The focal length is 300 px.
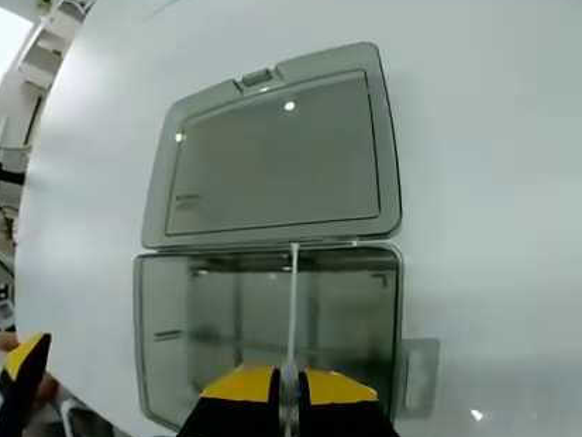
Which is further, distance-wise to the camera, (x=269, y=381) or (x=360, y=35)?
(x=360, y=35)

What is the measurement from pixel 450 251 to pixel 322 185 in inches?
3.01

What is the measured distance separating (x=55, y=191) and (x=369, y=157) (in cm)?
48.4

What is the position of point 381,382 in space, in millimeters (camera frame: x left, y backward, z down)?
(-50, -141, 90)

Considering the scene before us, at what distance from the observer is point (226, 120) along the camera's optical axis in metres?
0.19

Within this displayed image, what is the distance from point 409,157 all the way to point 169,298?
18.1cm

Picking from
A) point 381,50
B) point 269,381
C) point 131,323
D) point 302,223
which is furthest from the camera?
point 131,323

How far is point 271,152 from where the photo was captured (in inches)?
6.63

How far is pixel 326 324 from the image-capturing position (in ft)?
0.53

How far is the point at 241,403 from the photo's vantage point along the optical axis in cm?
7.8

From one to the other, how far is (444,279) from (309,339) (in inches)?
3.29

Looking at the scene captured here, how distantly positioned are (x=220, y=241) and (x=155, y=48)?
305 mm

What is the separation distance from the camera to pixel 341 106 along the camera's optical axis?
6.01 inches

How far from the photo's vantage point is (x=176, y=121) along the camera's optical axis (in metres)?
0.21

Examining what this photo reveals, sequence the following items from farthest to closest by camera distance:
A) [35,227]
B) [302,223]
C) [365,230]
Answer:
[35,227], [302,223], [365,230]

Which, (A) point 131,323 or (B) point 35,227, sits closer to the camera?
(A) point 131,323

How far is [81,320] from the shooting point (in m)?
0.28

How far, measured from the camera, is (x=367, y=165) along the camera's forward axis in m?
0.14

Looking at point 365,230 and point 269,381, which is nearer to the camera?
point 269,381

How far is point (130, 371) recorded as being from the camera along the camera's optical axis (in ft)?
0.75

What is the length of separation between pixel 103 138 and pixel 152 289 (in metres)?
0.25

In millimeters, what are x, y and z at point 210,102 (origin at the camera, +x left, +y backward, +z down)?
(57, -197, -84)

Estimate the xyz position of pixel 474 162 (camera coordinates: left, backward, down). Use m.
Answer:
(-0.102, -0.142, -0.032)
